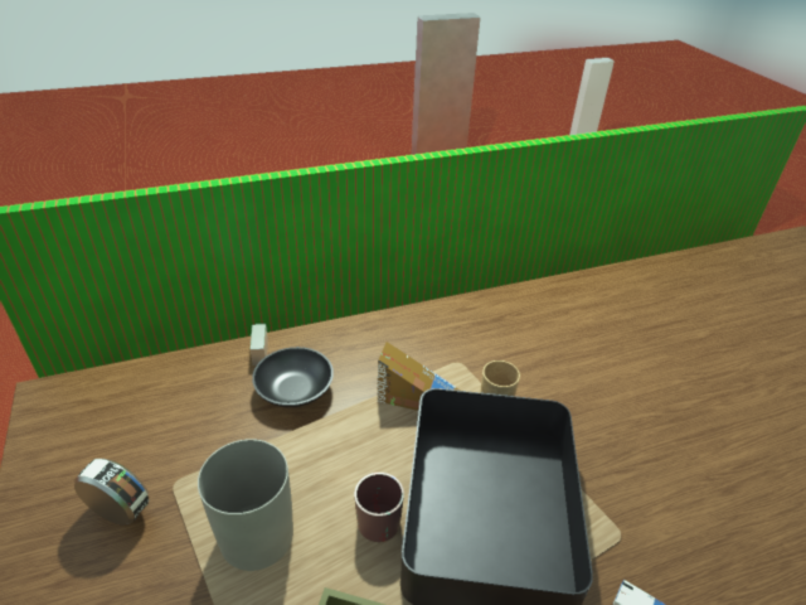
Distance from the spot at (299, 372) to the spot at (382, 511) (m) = 0.28
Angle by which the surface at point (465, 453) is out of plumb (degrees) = 90
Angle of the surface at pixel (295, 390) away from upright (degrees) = 90
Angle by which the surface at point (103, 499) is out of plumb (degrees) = 0
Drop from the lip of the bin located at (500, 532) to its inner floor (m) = 0.07
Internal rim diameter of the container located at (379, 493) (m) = 0.05
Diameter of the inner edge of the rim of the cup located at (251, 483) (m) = 0.09
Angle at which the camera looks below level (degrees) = 39
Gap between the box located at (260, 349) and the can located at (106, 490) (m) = 0.27
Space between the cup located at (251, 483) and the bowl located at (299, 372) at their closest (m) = 0.14
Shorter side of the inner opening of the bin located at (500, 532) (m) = 0.20
